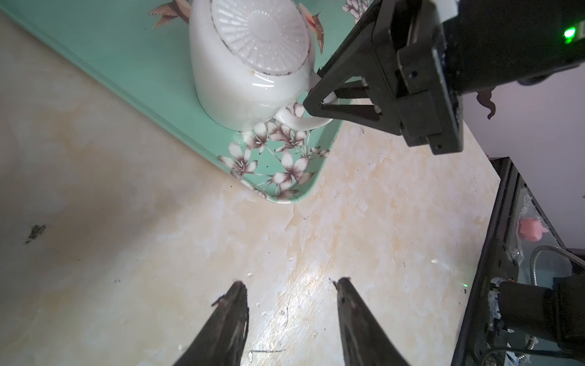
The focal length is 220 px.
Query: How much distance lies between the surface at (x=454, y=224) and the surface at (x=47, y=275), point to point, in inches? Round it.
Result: ~19 inches
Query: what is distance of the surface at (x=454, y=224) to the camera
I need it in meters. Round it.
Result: ~0.36 meters
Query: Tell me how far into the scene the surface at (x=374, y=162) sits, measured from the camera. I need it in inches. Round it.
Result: ~12 inches
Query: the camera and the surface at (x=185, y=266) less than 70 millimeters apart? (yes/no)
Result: no
